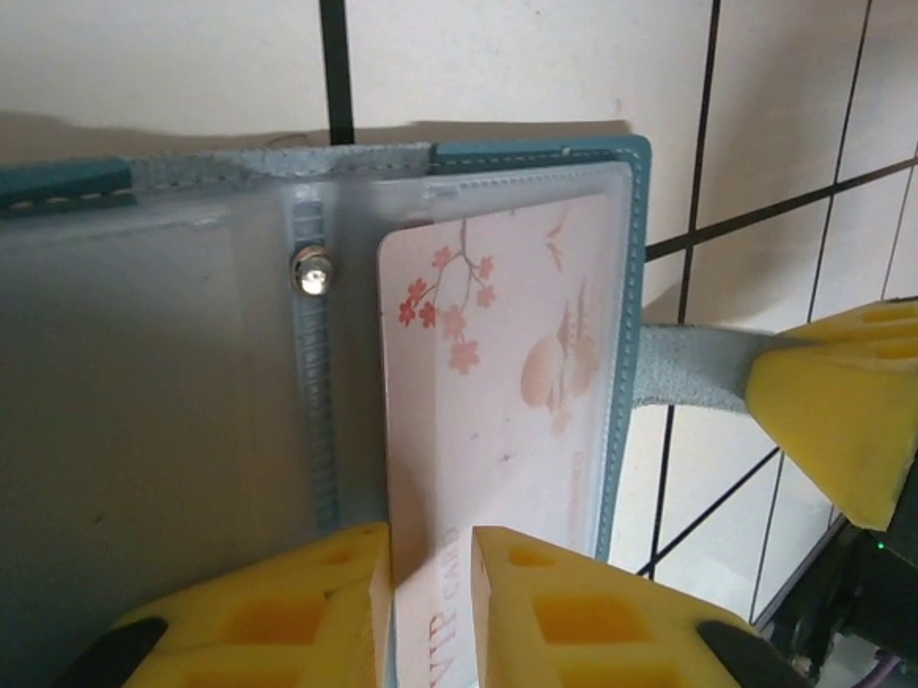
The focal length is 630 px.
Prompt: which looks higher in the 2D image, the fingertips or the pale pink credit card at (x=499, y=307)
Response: The pale pink credit card at (x=499, y=307).

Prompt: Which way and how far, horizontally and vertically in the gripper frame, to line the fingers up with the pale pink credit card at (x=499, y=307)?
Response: 1.1cm right and 3.2cm up.

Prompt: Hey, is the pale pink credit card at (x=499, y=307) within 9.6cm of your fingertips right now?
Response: Yes.

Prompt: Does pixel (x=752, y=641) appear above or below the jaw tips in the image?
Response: Below.

